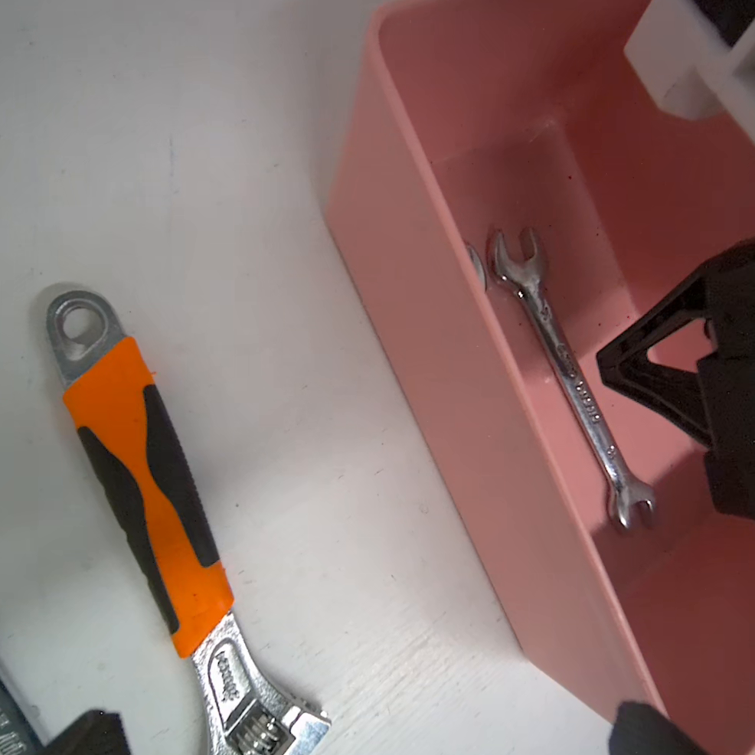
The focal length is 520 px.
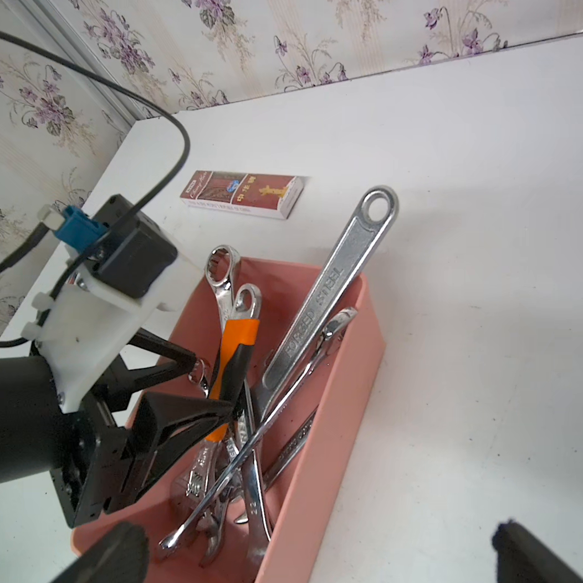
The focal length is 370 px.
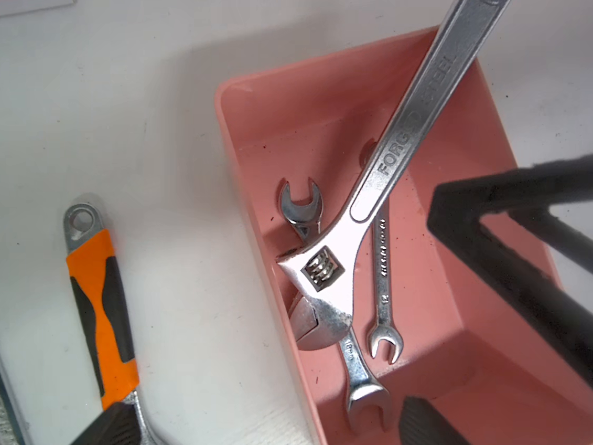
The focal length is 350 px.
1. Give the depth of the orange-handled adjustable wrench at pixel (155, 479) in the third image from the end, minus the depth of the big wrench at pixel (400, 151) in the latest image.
-2.8 centimeters
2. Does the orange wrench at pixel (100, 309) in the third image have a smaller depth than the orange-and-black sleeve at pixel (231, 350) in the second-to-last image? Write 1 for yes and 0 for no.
1
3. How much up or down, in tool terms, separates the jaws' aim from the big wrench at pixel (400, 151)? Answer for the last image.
Up: 2.9 centimeters
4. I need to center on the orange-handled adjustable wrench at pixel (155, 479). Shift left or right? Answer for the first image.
Left
